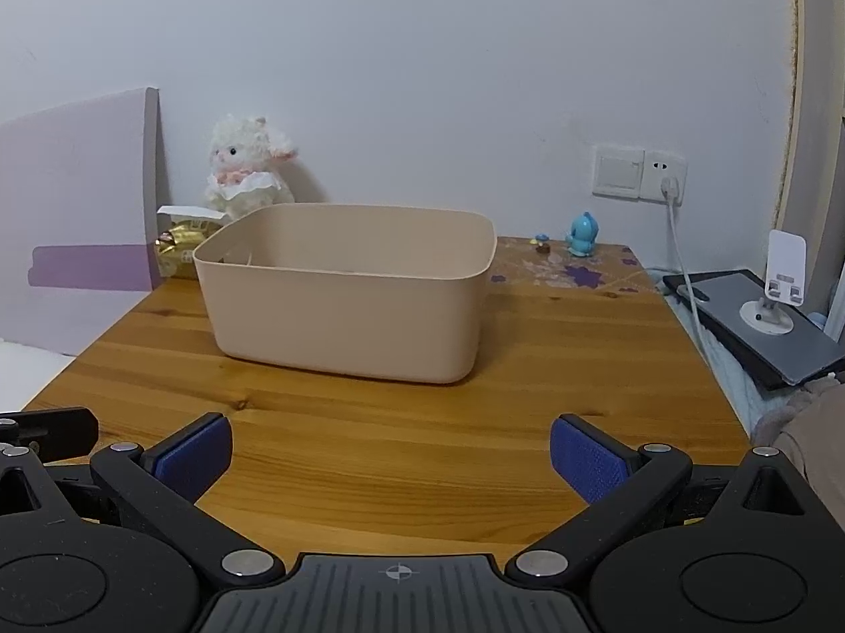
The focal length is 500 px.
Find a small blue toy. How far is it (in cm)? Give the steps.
Pixel: (584, 235)
Endpoints: (576, 257), (587, 211)
Apparent size = sqrt((587 - 576)^2 + (257 - 211)^2) = 47 px
True size ≈ 7.6 cm
Distance from the camera = focal length * true size / apparent size = 500 * 7.6 / 47 = 80.9 cm
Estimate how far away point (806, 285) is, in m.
0.76
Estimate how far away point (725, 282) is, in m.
0.75
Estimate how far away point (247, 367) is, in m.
0.51
